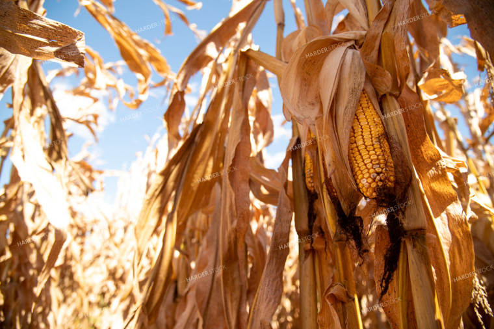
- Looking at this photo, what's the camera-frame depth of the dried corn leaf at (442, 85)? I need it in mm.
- 623 mm
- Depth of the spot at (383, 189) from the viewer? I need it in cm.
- 34.2 cm
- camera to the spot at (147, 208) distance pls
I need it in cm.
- 63.4 cm
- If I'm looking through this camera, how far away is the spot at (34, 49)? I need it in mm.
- 440 mm
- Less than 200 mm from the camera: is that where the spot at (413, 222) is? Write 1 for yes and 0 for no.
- 0
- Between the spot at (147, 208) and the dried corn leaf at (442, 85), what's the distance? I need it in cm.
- 59.1 cm
